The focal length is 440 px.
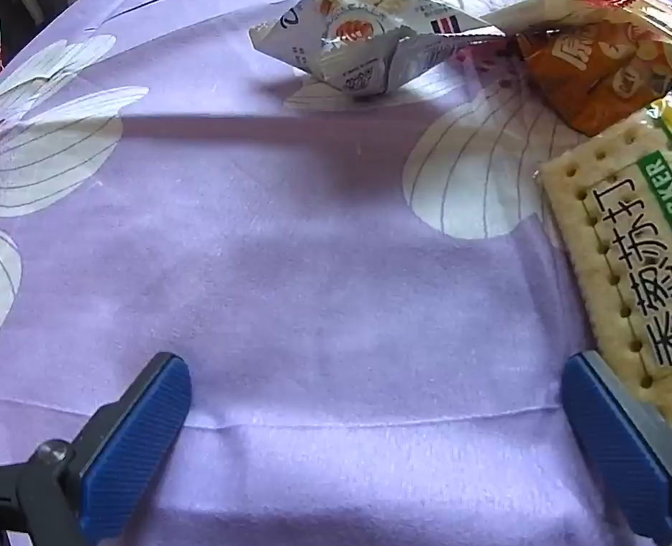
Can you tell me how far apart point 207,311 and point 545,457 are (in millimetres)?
94

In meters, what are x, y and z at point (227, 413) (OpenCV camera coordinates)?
(-0.027, 0.034, 0.102)

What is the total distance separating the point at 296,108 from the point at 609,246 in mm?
121

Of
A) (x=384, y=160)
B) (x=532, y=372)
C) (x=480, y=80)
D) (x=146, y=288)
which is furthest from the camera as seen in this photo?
(x=480, y=80)

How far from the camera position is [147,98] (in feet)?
0.56

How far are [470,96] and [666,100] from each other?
7.9 centimetres

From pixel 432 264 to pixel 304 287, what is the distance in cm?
3.6

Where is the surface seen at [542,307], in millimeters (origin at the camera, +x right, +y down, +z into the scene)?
(56, 10, 111)

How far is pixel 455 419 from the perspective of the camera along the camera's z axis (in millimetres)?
97

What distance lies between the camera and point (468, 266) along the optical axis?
120 millimetres

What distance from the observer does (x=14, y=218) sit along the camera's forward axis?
0.468ft

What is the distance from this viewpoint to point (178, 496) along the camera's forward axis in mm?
90

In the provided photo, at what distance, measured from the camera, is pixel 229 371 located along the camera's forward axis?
0.11 metres

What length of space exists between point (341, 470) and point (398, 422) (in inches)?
0.69

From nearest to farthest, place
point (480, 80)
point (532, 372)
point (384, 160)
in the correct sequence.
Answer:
point (532, 372)
point (384, 160)
point (480, 80)

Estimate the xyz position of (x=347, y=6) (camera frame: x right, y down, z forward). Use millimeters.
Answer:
(2, -90, 130)

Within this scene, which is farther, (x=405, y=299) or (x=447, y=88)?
(x=447, y=88)

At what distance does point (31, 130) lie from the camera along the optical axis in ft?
0.55

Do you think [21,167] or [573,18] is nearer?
[573,18]

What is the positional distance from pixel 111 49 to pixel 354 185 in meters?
0.17

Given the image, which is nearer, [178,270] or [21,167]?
[178,270]

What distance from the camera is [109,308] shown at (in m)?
0.12

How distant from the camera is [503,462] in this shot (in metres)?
0.09
